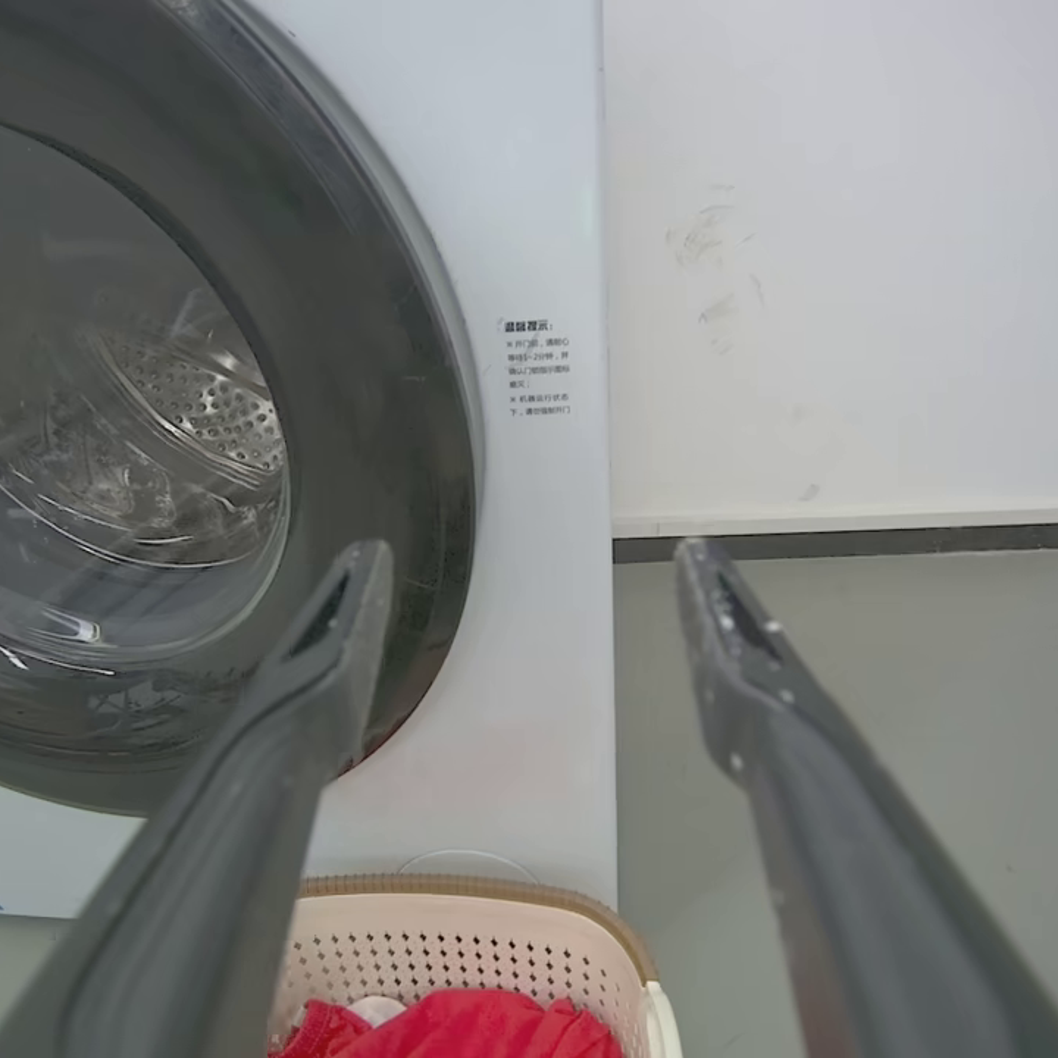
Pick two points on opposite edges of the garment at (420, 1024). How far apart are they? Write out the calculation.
Real size ≈ 21.1 cm
Opposite edges: (303, 1024), (601, 1024)
Size in the image = 601 - 303 = 298 px
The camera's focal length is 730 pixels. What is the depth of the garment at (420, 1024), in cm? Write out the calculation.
Depth = focal length · real size / size in the image = 730 · 21.1 / 298 = 51.7 cm
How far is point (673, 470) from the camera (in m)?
1.009
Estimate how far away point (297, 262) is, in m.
0.288
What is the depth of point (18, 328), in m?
0.406
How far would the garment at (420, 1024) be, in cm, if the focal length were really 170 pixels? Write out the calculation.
Depth = focal length · real size / size in the image = 170 · 21.1 / 298 = 12.0 cm
